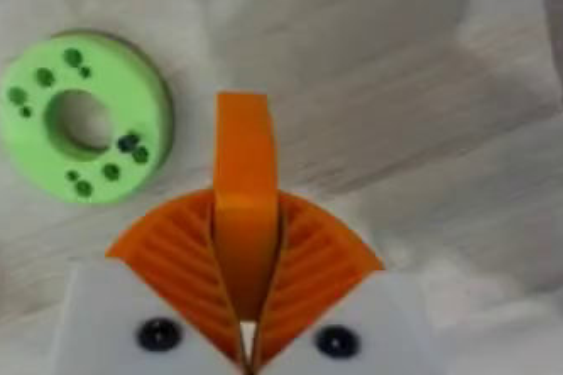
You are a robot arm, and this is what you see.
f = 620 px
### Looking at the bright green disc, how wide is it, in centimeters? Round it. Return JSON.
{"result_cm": 9}

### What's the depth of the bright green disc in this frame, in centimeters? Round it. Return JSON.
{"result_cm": 31}

